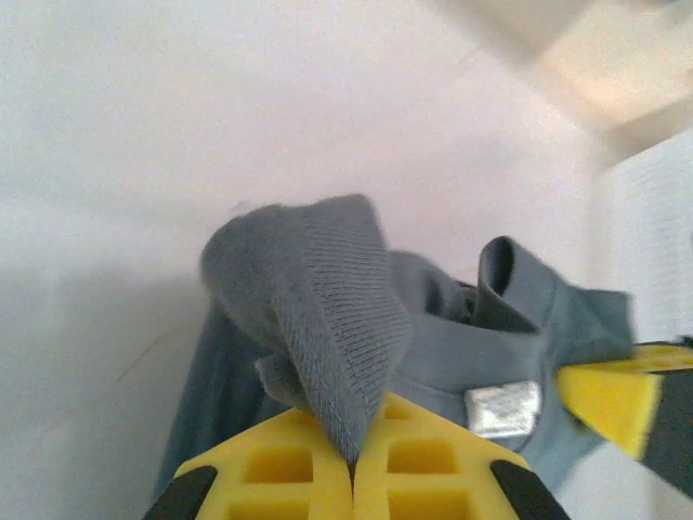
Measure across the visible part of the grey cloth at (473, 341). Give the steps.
Physical size ≈ 20.5 cm
Edge pixels: (200, 343), (631, 341)
Size in pixels = sqrt((631 - 200)^2 + (343 - 341)^2) = 431 px
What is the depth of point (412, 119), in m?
0.333
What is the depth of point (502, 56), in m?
0.430
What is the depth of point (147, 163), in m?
0.206
